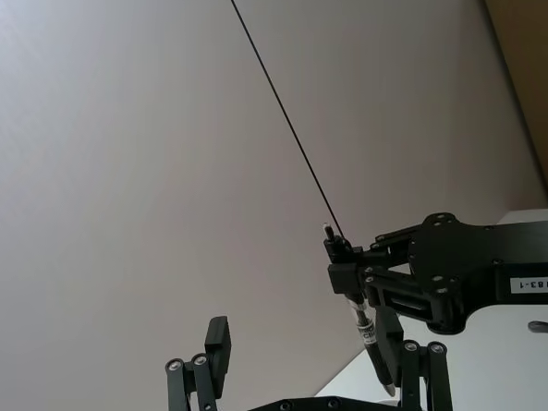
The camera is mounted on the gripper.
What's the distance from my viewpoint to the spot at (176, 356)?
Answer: ~498 mm
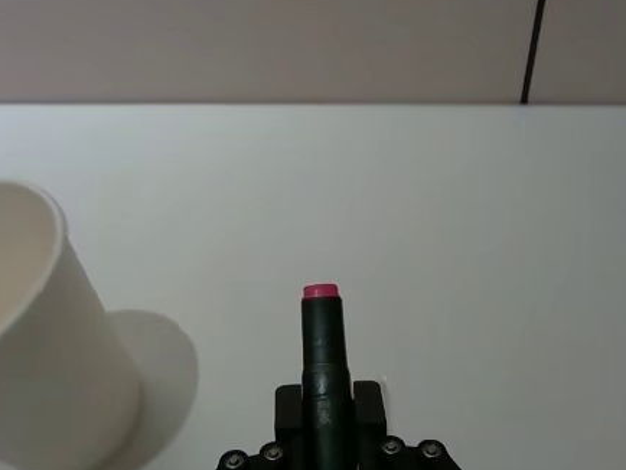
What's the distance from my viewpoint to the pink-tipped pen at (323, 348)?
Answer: ~181 mm
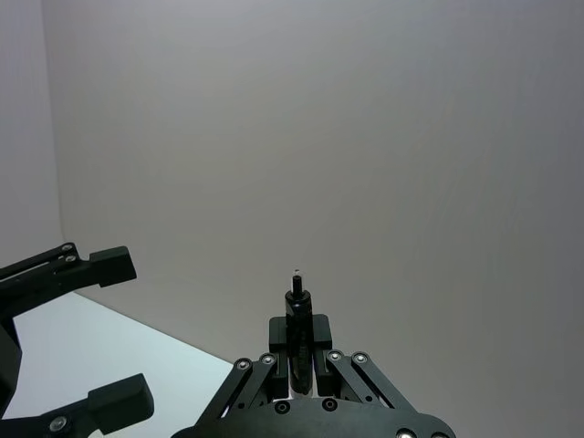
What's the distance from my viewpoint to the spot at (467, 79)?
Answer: ~417 mm
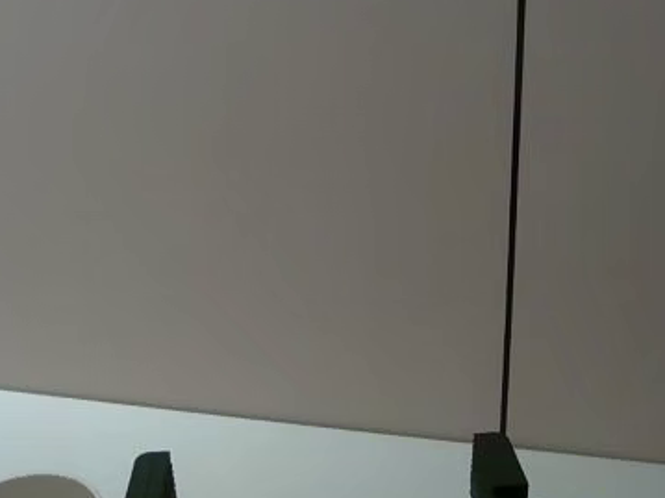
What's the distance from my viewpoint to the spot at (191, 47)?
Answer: ~537 mm
